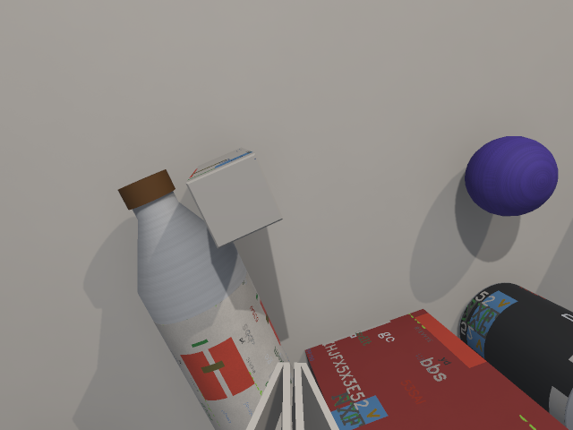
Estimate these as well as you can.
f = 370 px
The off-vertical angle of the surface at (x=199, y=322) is 88 degrees.
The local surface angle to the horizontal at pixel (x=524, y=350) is 90 degrees.
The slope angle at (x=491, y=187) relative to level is 63 degrees.
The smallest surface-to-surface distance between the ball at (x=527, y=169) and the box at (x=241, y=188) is 15.0 cm.
